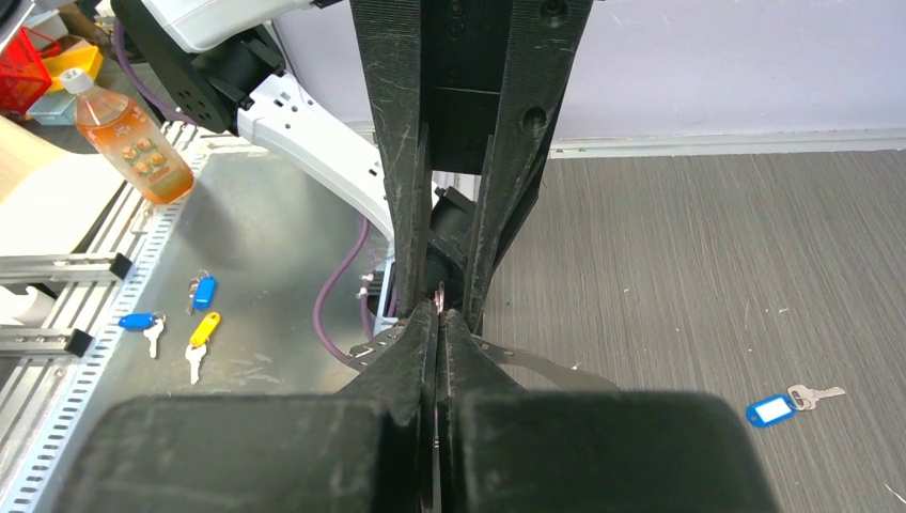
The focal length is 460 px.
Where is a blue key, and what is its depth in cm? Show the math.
Location: (202, 298)
Edge pixels: (199, 309), (210, 276)
Span in the image = √((210 - 199)² + (309 - 276)²) = 35 px
Real span ≈ 4.6 cm
Distance from the camera = focal length · real span / span in the image = 460 · 4.6 / 35 = 60.5 cm
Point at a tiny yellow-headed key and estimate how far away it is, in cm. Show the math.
Location: (205, 328)
Edge pixels: (194, 346), (216, 313)
Span in the image = √((216 - 194)² + (346 - 313)²) = 40 px
Real span ≈ 4.6 cm
Distance from the camera = focal length · real span / span in the image = 460 · 4.6 / 40 = 52.9 cm
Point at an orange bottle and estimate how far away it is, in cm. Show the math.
Location: (114, 123)
Edge pixels: (103, 154), (145, 112)
Span in the image = √((145 - 103)² + (154 - 112)²) = 59 px
Real span ≈ 7.6 cm
Distance from the camera = focal length · real span / span in the image = 460 · 7.6 / 59 = 59.3 cm
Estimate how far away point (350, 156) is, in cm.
43.1
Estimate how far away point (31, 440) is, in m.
0.52
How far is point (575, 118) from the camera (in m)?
0.72
